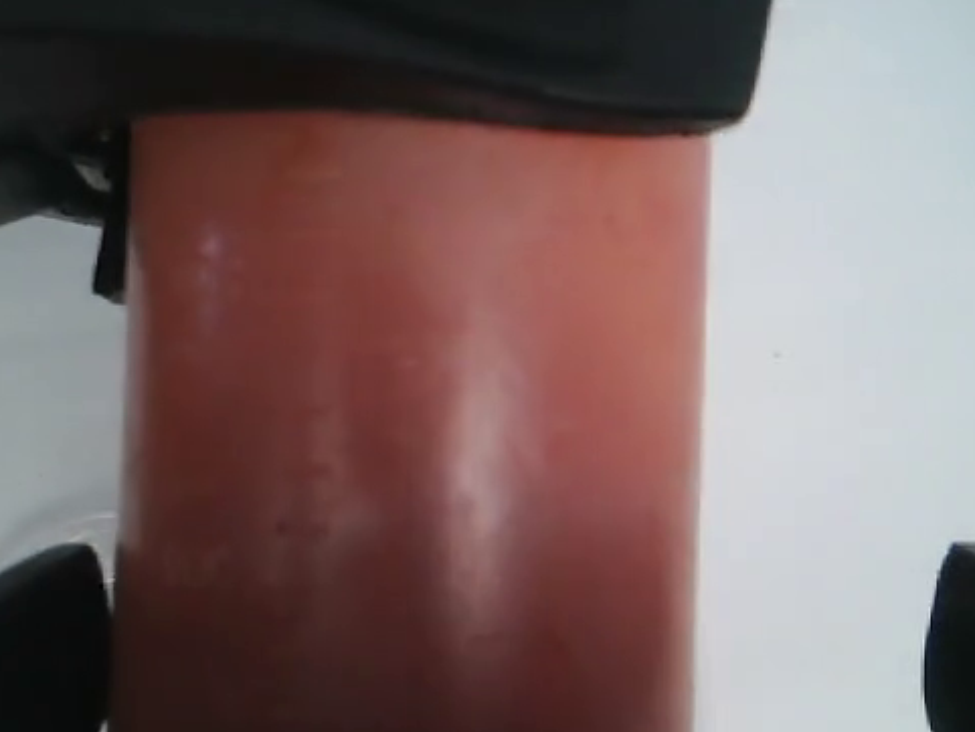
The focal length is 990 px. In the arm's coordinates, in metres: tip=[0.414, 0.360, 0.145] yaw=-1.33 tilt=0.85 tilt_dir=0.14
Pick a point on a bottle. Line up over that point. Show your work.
Bottle: pixel (415, 510)
Where the gripper would land: (515, 668)
Gap right in the picture ≈ -0.015 m
Gap up in the picture ≈ 0.003 m
Picture right, in the arm's axes = (cos(yaw), sin(yaw)) = (cos(-1.33), sin(-1.33)) = (0.238, -0.971)
Picture up, in the arm's axes = (-sin(yaw), cos(yaw)) = (0.971, 0.238)
Move = gap right · picture right + gap up · picture up = -0.015 · (0.238, -0.971) + 0.003 · (0.971, 0.238) = (-0.001, 0.015) m
Goal = tip + move = (0.414, 0.360) + (-0.001, 0.015) = (0.413, 0.375) m
Length of the move = √((-0.001)² + 0.015²) = 0.015 m
Lined up before the move (within 0.02 m)? 0.015 < 0.02, so yes
